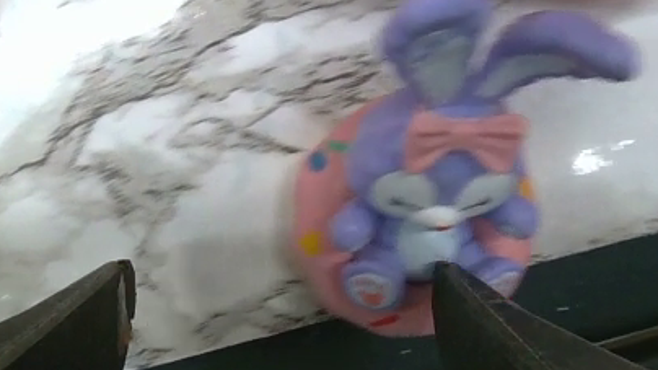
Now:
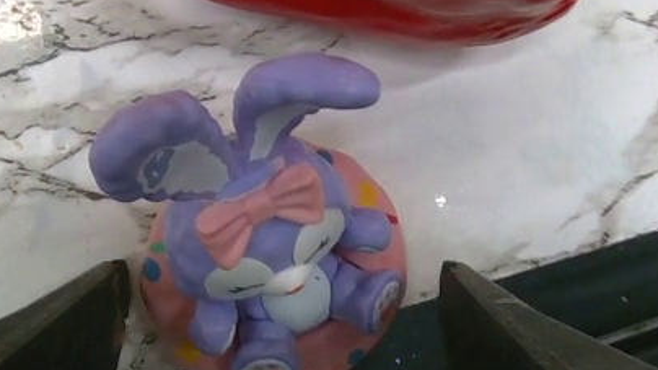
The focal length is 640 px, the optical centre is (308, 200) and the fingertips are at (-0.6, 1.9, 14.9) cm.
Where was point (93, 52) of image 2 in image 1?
[287, 21]
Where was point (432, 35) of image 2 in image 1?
out of view
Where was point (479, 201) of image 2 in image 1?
[653, 148]
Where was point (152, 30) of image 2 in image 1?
out of view
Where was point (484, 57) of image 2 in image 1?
out of view
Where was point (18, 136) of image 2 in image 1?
[225, 98]
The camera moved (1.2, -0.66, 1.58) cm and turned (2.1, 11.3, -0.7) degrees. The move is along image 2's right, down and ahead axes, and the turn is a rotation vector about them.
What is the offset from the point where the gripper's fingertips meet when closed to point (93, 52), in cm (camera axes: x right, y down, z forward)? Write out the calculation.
In image 1: (287, 21)
Lens distortion: small
Without the rotation = (287, 21) rotated by (-2.1, -11.3, 0.7) degrees = (161, 41)
Disparity in x = 161 − 93 = 68 px
Pixels from centre = 161 − 308 = -147 px
Depth = (focal length × move right − pixels from centre × move ahead) / disparity = (640 × 1.2 − (-147) × 1.58) / 68 = (768 − (-232.26)) / 68 = 1000.26 / 68 = 14.7 cm
Right of the camera = (x − centre x) × depth / focal length = (93 − 308) × 14.7 / 640 = -4.9 cm
Down from the camera = (y − centre y) × depth / focal length = (52 − 200) × 14.7 / 640 = -3.4 cm
Offset = (right, down, depth) − fingertips = (-4.9, -3.4, 14.7) − (-0.6, 1.9, 14.9) = (-4.3, -5.3, -0.2) cm
If I closed now, would that point be between the fingertips? no
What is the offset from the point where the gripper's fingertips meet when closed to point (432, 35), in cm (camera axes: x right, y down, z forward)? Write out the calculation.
In image 1: out of view, so can't triangulate
Depth ≈ 13.0 cm
Right of the camera = (x − centre x) × depth / focal length = (432 − 308) × 13.0 / 640 = 2.5 cm
Down from the camera = (y − centre y) × depth / focal length = (35 − 200) × 13.0 / 640 = -3.4 cm
Offset = (right, down, depth) − fingertips = (2.5, -3.4, 13.0) − (-0.6, 1.9, 14.9) = (3.1, -5.3, -1.9) cm
If I closed now, would that point be between the fingertips? no
